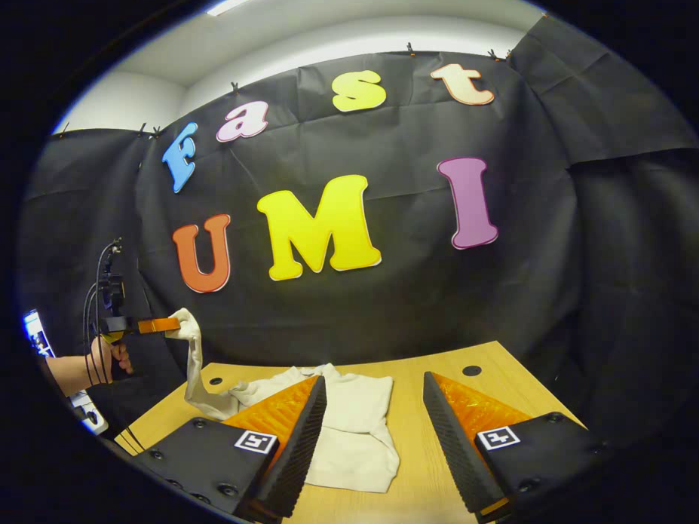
Behind the cream long-sleeved garment @ (349,421), at a greater camera distance, sits the black cloth wall @ (530,293), by 20 centimeters.
The range from the camera to the surface at (461,364) is 58 centimeters.
In the comparison between the surface at (405,103) and the surface at (496,375), the closer to the camera is the surface at (496,375).
Measured from the camera, the surface at (413,306) is 70 centimeters away.
By my estimate, the surface at (344,135) is 72 centimeters from the camera.
From the viewpoint of this photo, the surface at (449,235) is 66 centimeters away.
Measured in 3D, the distance from the surface at (344,135) to the black cloth wall @ (530,293) is 87 centimeters.
